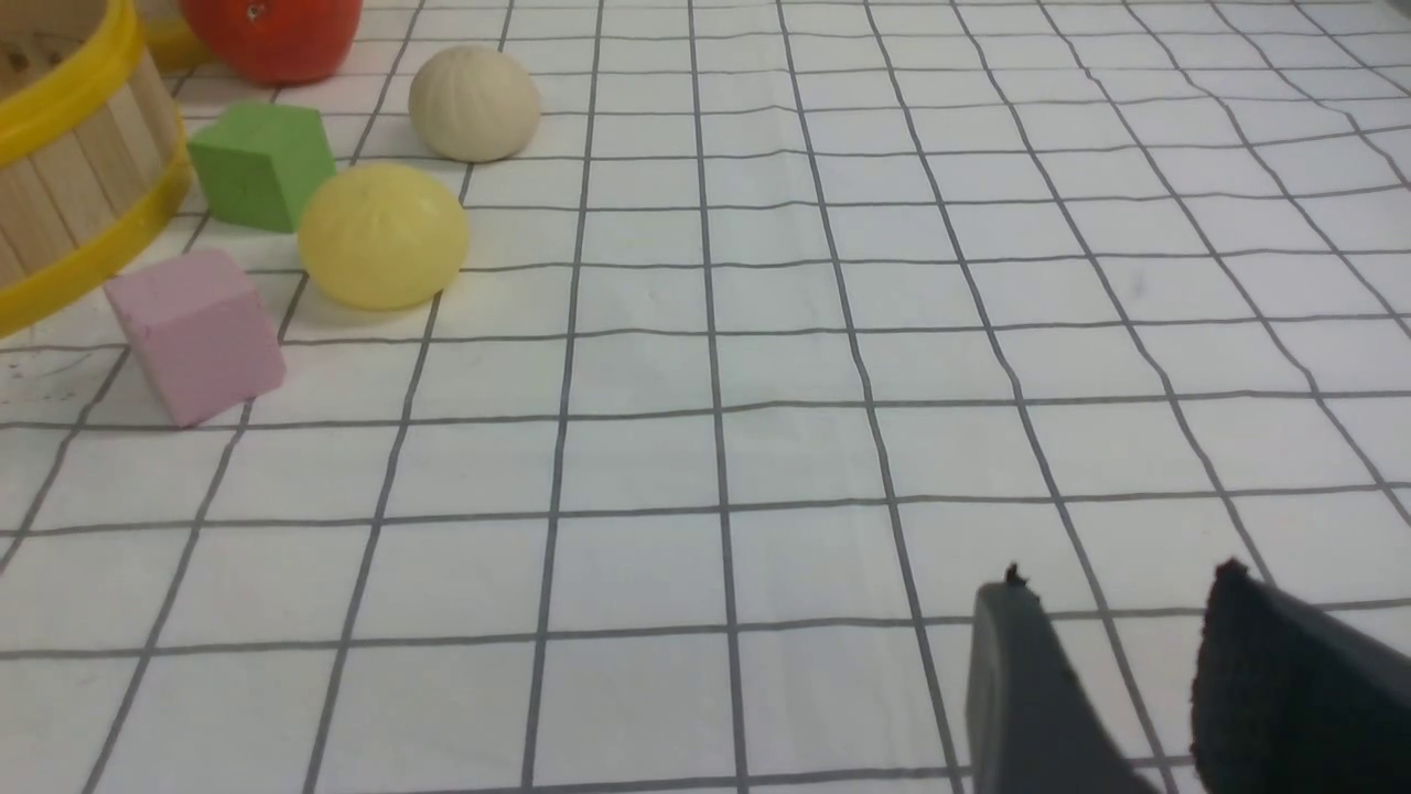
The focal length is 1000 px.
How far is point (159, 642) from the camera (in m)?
0.25
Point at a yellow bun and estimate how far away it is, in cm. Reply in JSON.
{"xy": [384, 229], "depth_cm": 32.5}
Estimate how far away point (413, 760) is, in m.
0.23
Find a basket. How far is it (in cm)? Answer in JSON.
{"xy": [95, 167], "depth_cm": 34.3}
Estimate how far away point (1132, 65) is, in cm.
49.0
